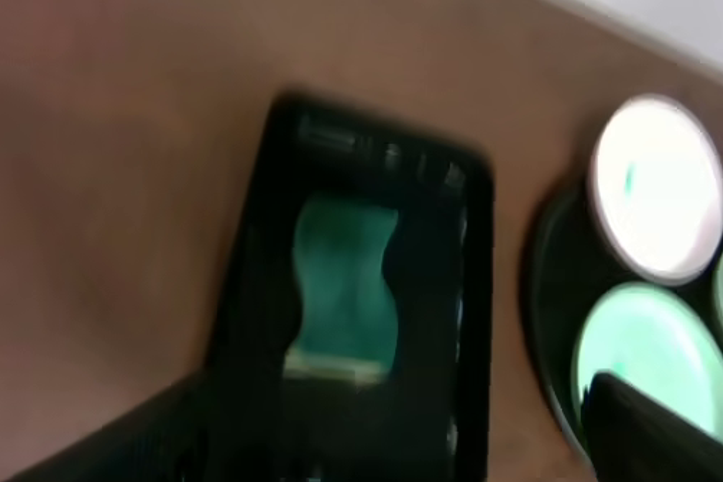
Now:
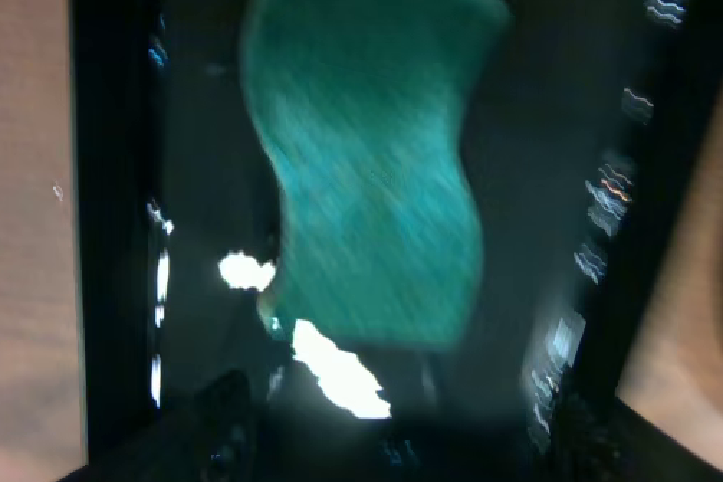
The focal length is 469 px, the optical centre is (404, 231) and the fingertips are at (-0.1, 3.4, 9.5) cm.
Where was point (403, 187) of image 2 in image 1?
[362, 285]
